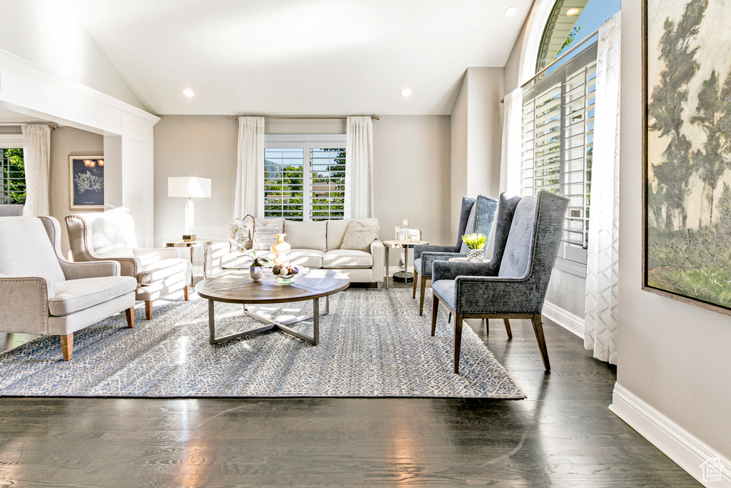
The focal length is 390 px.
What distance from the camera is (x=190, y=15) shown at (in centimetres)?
416

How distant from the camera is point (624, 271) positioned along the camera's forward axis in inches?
74.7

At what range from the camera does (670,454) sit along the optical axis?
1556 mm

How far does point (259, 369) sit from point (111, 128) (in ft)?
13.7

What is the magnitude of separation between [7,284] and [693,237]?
365 cm

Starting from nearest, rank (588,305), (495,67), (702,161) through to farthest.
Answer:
(702,161) < (588,305) < (495,67)

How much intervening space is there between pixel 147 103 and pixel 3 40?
86.8 inches

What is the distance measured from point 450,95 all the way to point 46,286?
4869 millimetres

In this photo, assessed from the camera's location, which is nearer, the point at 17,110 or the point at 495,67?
the point at 17,110

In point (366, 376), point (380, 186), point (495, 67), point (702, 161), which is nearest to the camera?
point (702, 161)

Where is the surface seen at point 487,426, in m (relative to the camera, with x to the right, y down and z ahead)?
(0.56, 0.84, 1.80)

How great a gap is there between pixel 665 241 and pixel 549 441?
0.96m

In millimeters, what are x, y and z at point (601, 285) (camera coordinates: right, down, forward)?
(1576, 277, 2613)

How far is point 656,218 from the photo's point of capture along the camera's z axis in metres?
1.62

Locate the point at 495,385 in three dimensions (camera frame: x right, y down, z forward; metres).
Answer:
(0.73, 0.79, 2.20)

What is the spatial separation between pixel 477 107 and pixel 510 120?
65cm

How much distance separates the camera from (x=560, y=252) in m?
3.53

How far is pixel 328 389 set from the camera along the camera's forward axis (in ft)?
7.03

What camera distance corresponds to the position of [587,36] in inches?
119

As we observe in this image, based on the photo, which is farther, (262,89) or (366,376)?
(262,89)

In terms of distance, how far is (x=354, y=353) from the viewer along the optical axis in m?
2.69

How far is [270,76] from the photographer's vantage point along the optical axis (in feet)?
16.6

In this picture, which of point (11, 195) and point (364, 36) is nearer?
point (364, 36)
